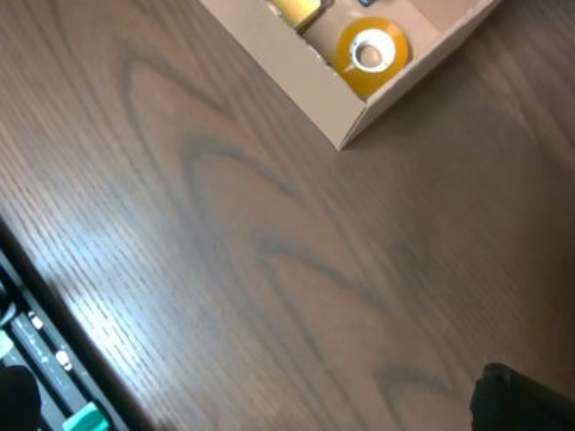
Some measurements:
From the hand's current position, the tape roll at pixel 372,52 is to the right.
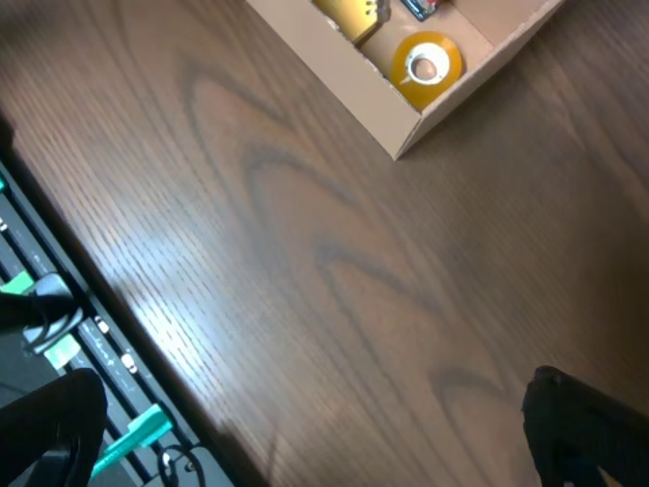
From the hand's current position, the tape roll at pixel 427,58 is to the right.
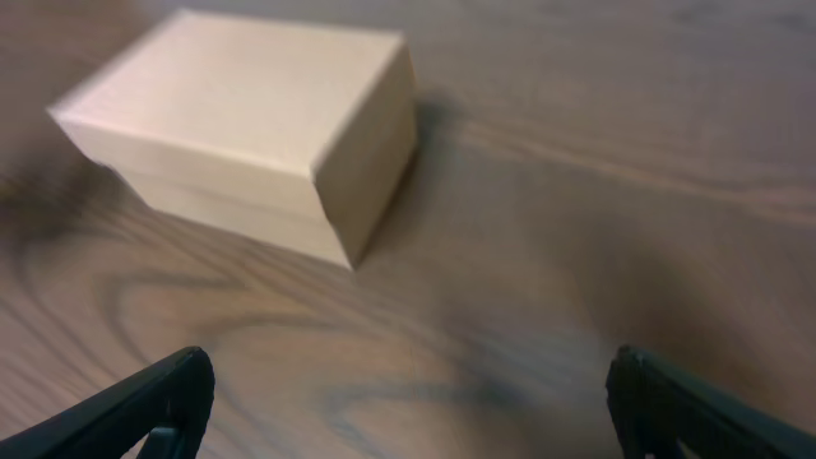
From the hand's current position, the box at pixel 245,115 is to the left.
